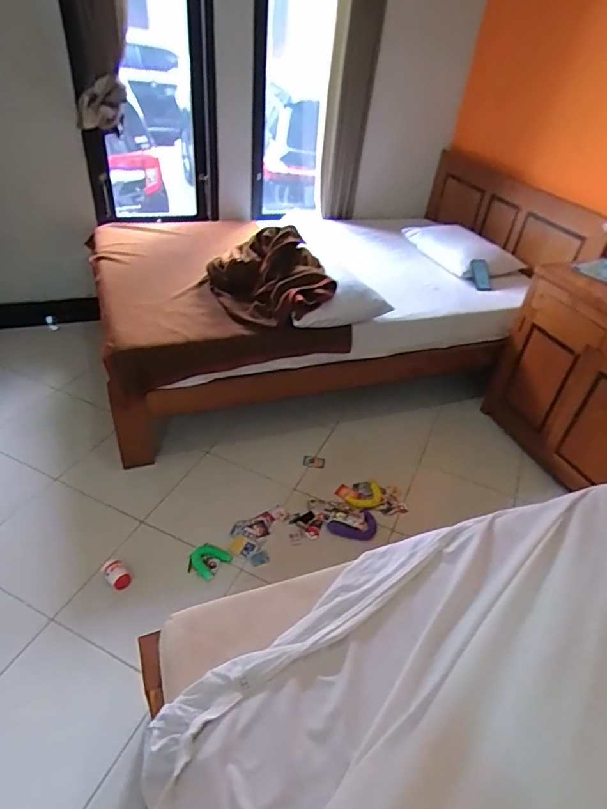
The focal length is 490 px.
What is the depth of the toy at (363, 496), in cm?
186.7
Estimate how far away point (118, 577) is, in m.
1.484
